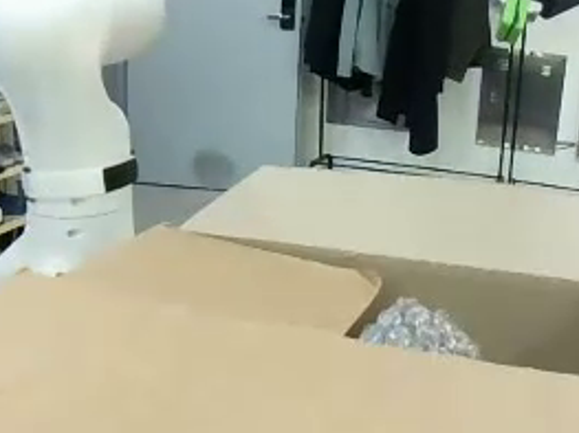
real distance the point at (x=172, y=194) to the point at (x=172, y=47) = 0.81 metres
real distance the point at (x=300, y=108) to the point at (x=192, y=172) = 0.72 metres
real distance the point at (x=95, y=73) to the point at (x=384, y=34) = 3.36 metres
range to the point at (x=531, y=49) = 3.89 metres
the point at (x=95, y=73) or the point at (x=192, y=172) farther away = The point at (x=192, y=172)
